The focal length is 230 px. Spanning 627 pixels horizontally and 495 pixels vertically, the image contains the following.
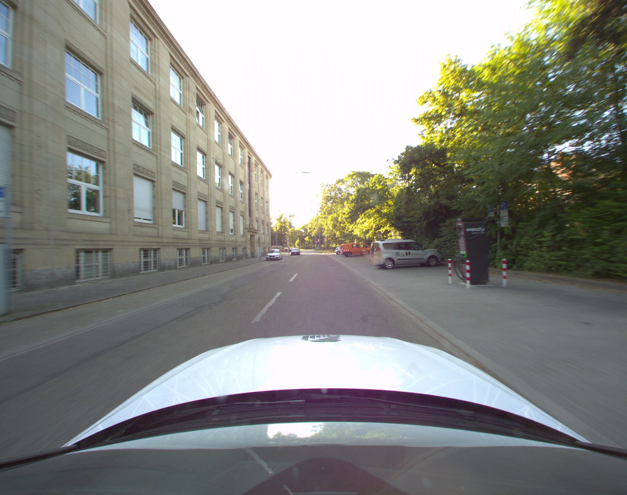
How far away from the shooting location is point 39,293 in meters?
8.02

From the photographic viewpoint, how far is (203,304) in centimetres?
668

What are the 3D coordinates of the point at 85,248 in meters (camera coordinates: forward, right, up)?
(10.12, -10.00, -0.08)

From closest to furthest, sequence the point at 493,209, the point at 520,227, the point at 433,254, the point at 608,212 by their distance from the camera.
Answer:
the point at 608,212
the point at 520,227
the point at 493,209
the point at 433,254

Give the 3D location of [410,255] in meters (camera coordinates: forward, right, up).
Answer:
(14.74, 5.81, -0.57)

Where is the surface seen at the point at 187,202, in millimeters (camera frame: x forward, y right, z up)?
(18060, -10055, 3329)

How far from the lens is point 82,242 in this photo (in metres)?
9.98

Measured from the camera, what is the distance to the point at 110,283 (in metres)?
10.2

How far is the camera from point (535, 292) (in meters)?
6.52

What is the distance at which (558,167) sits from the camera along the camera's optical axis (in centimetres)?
791

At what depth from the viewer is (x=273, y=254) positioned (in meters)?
30.2

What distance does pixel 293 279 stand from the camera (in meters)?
11.1

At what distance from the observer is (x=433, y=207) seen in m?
18.2

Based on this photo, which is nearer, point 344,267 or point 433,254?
point 433,254

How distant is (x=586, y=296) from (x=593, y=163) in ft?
14.6

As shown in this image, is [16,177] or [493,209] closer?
[16,177]

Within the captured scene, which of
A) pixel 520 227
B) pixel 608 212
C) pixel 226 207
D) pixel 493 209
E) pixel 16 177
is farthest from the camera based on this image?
pixel 226 207

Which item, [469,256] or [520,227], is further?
[520,227]

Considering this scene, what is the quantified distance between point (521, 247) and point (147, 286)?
16.3m

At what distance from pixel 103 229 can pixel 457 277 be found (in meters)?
16.3

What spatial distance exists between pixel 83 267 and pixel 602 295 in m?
17.8

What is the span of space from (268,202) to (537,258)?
4054cm

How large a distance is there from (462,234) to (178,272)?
15.5 metres
